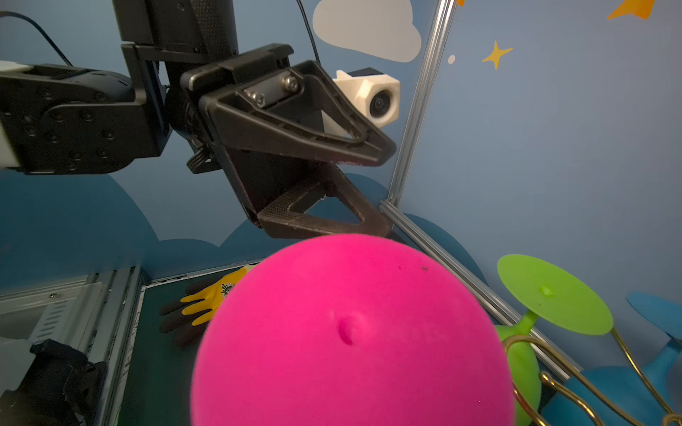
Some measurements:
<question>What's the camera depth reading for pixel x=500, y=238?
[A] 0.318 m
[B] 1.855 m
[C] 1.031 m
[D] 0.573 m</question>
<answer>[D]</answer>
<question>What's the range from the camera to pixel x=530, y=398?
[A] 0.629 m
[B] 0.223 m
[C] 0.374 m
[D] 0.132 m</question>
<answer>[B]</answer>
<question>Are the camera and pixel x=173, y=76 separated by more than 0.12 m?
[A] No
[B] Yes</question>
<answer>[B]</answer>
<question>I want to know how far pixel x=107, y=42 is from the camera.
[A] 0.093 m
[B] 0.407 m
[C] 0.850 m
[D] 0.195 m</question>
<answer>[B]</answer>
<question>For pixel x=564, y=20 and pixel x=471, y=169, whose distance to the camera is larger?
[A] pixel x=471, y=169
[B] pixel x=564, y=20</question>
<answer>[A]</answer>
